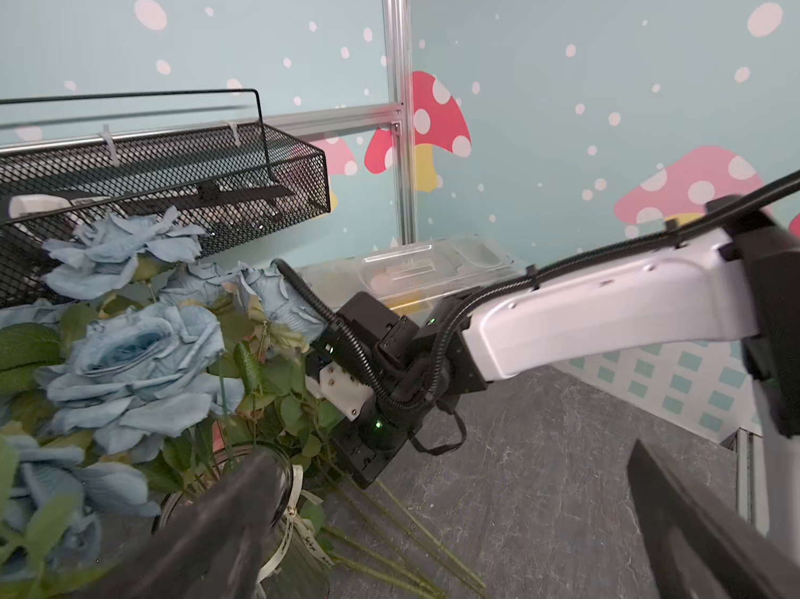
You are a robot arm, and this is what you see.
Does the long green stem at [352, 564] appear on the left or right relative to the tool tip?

left

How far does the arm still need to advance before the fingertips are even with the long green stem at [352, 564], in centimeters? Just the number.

17

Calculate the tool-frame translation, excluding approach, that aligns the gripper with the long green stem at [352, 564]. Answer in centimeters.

12 to the left / 39 down

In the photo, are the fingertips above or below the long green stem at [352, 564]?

above

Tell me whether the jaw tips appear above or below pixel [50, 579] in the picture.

above

